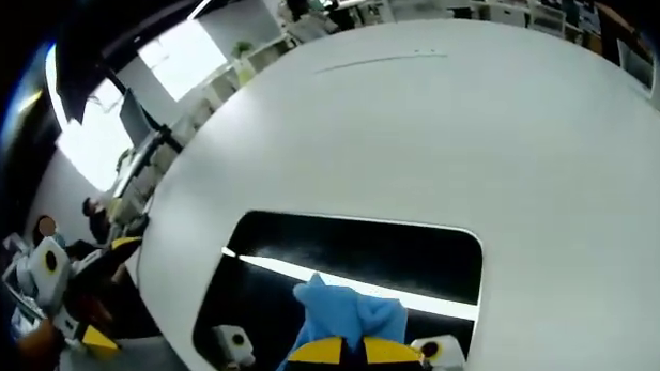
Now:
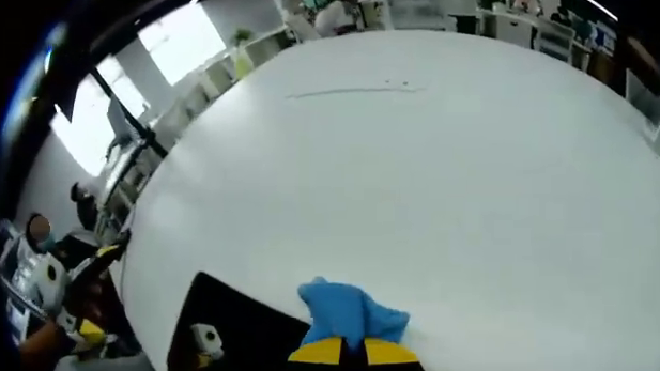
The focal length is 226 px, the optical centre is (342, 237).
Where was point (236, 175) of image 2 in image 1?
[280, 128]
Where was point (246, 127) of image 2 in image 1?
[279, 97]
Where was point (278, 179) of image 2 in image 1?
[333, 118]
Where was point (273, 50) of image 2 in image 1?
[273, 57]
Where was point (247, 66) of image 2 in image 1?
[250, 74]
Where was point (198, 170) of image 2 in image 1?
[229, 139]
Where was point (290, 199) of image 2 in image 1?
[353, 128]
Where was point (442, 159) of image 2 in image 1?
[488, 93]
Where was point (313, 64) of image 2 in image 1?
[333, 48]
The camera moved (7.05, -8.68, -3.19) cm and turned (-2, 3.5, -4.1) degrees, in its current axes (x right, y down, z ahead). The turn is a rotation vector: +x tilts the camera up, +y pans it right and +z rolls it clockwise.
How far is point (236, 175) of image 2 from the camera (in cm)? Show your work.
Same point in image 1: (280, 128)
Lens distortion: too large to triangulate
Depth by eye: about 33.2 cm
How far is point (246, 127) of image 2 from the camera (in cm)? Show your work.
Same point in image 1: (279, 97)
Lens distortion: too large to triangulate
Depth by eye: about 41.7 cm
